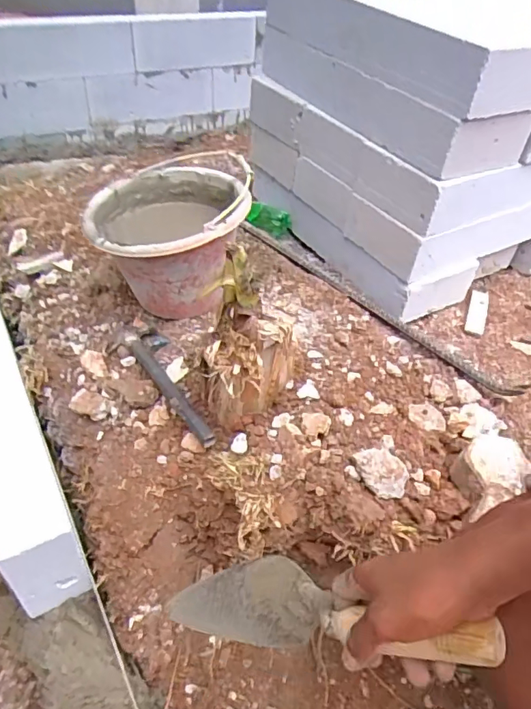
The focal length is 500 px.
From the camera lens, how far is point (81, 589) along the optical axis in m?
0.802

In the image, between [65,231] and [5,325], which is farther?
[65,231]

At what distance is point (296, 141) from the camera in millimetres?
1102

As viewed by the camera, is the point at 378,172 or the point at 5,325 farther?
the point at 5,325

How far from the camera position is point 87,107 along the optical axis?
7.099ft

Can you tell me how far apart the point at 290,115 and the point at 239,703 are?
1103 millimetres

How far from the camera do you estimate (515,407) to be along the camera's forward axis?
2.926 feet

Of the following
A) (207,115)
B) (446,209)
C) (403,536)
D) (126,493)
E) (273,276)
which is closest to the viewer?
(403,536)

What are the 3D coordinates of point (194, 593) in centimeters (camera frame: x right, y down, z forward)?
(-7.2, 24.0, 50.7)

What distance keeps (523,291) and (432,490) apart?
0.644 m

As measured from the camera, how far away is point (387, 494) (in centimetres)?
71.6

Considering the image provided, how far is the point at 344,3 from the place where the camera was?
3.030 ft

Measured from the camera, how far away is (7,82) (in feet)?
6.555

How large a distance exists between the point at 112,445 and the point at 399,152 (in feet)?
2.305

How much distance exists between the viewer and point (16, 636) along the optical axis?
0.820 meters

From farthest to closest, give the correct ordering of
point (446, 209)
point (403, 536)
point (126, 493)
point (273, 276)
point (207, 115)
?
point (207, 115) > point (273, 276) > point (446, 209) > point (126, 493) > point (403, 536)

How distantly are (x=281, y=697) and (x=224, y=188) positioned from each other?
873 mm

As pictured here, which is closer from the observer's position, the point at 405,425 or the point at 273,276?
the point at 405,425

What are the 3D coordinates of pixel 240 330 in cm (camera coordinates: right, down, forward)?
(-3.5, -3.4, 71.6)

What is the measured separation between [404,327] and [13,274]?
2.812ft

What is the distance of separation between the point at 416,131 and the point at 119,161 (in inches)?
67.26

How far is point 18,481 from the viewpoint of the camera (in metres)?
0.782

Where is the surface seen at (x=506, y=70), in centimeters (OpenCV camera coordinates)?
(35.6, -41.9, 74.1)
